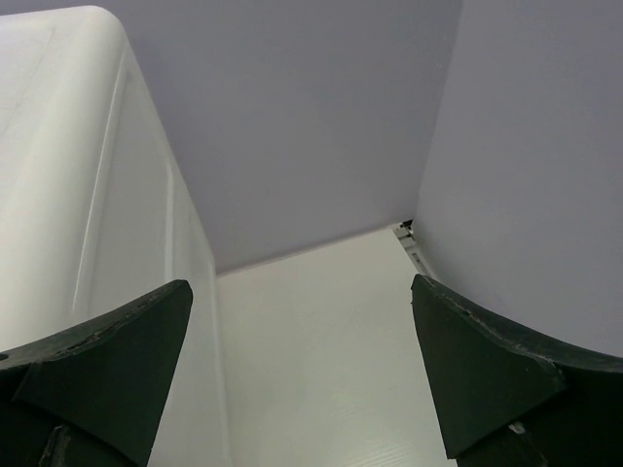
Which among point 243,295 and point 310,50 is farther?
point 243,295

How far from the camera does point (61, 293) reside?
0.557 ft

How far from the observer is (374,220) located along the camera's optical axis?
75.2 cm

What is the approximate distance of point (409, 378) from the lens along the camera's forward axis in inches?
23.50

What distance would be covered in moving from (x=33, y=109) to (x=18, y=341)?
0.16 metres

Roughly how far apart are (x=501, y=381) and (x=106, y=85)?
1.068 ft

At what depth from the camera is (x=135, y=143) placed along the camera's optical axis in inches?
13.13

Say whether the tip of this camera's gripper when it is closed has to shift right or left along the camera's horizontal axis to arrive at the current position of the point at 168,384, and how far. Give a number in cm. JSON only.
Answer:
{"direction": "left", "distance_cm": 4.2}

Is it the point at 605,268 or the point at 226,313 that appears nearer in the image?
the point at 605,268

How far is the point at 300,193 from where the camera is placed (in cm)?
63.1

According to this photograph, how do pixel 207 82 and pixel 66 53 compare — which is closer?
pixel 66 53

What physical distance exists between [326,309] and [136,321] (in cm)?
59.0

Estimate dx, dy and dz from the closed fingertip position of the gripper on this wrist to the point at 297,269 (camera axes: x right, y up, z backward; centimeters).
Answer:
(-2.5, -4.5, -58.7)

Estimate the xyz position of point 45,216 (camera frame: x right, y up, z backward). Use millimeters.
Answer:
(-128, 9, -181)

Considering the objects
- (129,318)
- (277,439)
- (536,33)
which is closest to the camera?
(129,318)

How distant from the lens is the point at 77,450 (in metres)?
0.08

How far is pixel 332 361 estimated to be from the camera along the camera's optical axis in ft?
2.03

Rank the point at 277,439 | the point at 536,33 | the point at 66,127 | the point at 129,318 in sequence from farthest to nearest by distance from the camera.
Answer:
the point at 277,439, the point at 536,33, the point at 66,127, the point at 129,318

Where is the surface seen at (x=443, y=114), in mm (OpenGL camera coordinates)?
(196, 184, -578)

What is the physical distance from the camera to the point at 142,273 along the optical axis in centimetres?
28.7

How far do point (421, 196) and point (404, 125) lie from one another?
17.5 centimetres

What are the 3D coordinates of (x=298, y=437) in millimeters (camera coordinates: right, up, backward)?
(-22, -289, -549)

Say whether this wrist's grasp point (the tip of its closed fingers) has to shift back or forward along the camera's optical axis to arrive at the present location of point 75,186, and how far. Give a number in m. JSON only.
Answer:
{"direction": "forward", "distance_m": 0.059}

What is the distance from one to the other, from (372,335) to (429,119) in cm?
36.1

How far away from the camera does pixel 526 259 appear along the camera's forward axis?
0.50 meters

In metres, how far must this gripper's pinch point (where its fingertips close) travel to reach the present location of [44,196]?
0.14

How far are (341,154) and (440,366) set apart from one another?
50.8cm
